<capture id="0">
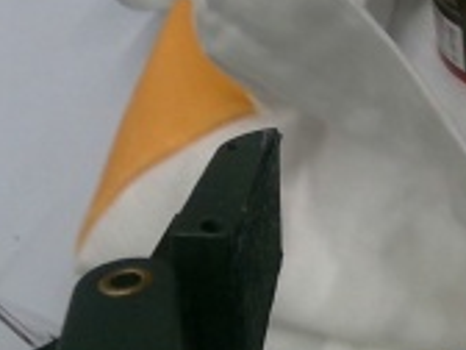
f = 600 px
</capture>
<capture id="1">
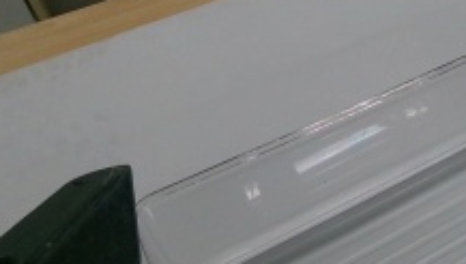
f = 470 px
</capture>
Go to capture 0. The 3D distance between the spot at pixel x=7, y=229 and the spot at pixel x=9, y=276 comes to 0.024 m.
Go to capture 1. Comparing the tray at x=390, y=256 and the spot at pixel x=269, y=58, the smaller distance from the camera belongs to the tray at x=390, y=256.
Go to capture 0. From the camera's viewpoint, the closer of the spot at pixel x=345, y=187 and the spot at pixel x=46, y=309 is the spot at pixel x=345, y=187.
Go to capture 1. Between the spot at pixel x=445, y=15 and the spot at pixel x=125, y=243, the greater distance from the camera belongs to the spot at pixel x=445, y=15.
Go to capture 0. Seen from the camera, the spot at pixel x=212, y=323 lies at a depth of 0.077 m.
